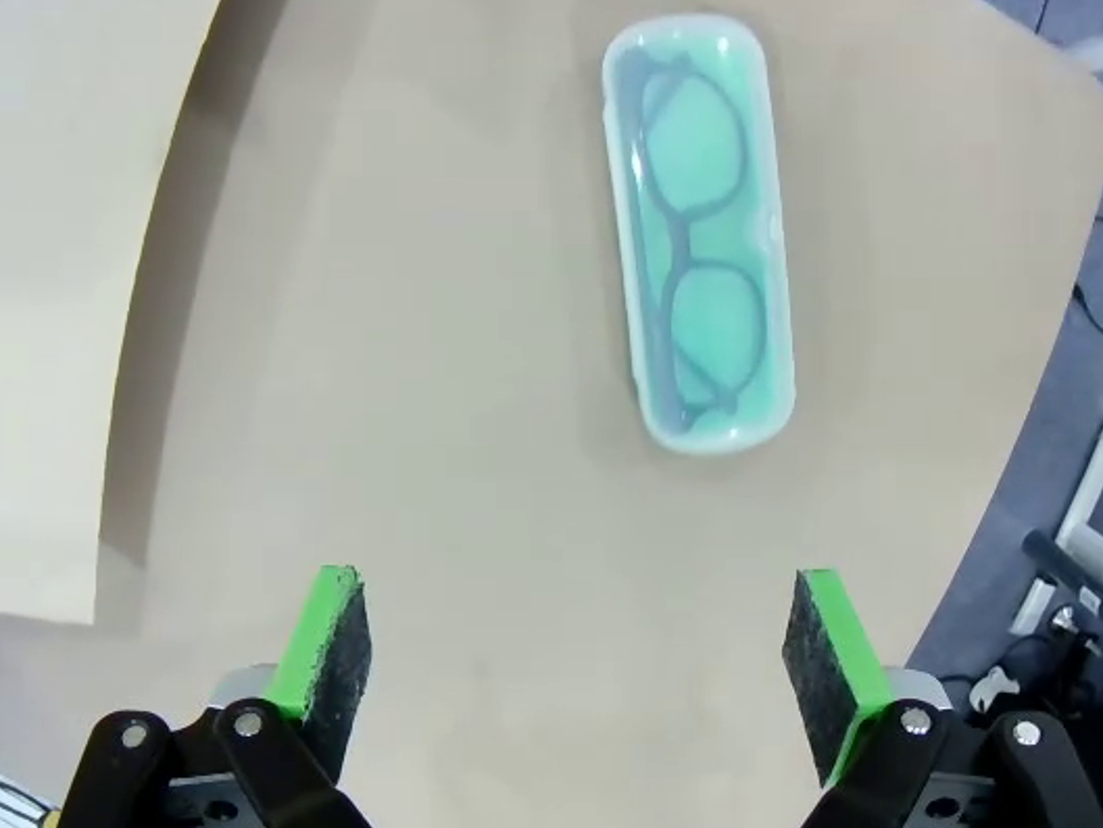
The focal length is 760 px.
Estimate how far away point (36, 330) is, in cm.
22.7
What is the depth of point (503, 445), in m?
0.308
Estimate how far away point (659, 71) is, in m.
0.264
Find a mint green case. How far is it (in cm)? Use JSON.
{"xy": [691, 147], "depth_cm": 26.8}
